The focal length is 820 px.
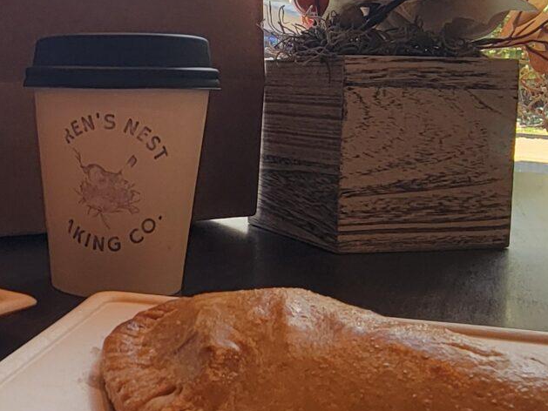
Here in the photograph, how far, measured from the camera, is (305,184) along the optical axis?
0.75 metres

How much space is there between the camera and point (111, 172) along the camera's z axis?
20.1 inches

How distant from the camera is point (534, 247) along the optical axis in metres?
0.81

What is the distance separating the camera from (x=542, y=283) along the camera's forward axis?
0.66m

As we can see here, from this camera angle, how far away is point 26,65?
2.16 ft

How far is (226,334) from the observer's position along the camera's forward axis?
33 centimetres

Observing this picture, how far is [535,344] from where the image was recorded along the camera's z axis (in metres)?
0.43

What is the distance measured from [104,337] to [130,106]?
0.57ft

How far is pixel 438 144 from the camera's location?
752 mm

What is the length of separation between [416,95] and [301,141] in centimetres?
10

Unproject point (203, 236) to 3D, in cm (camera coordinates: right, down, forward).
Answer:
(-7, 3, 77)

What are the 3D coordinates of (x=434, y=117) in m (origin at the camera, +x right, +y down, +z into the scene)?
(0.12, -0.07, 0.74)

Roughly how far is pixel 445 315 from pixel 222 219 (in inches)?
13.7

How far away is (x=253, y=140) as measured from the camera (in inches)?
31.3

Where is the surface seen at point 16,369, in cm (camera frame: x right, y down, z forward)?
(-10, 6, 30)

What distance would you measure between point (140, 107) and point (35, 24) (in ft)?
0.71
